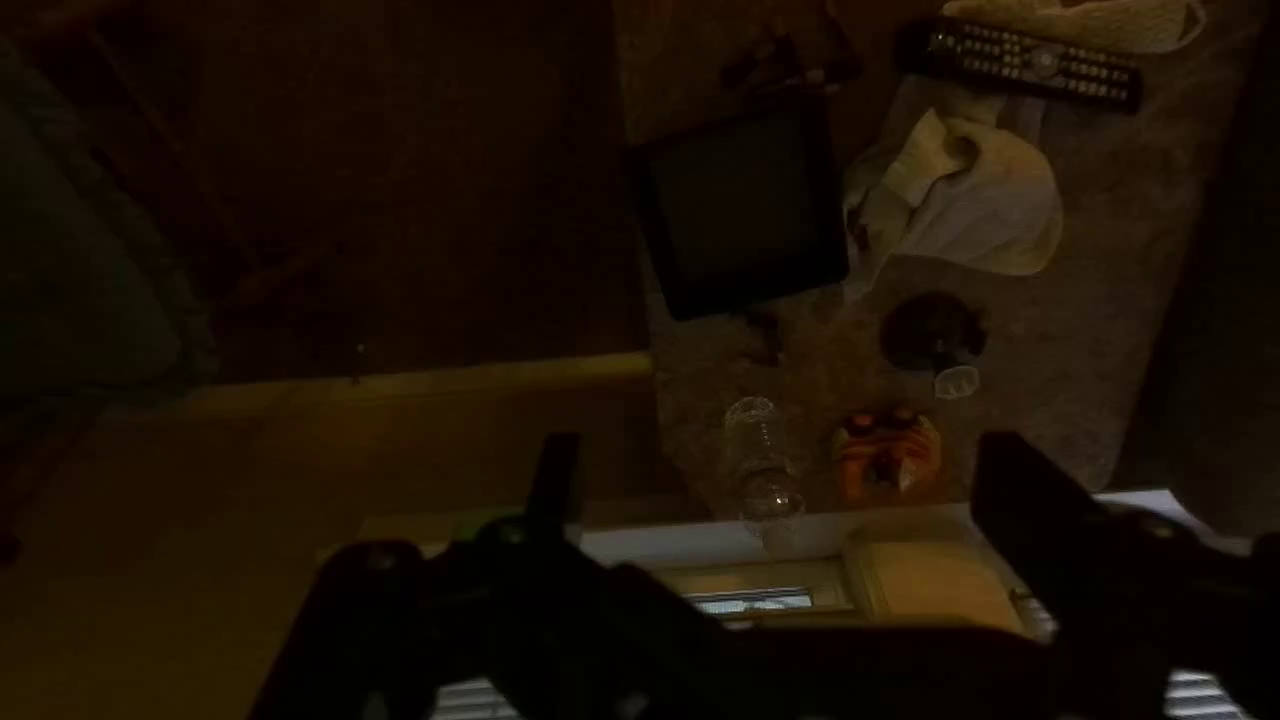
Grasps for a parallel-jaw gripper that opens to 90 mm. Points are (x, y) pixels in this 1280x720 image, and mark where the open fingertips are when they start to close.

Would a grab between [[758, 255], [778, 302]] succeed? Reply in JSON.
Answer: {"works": true}

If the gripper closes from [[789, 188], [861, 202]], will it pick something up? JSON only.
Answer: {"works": false, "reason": "blocked"}

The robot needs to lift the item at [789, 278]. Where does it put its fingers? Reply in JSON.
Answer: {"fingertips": [[804, 187], [844, 175]]}

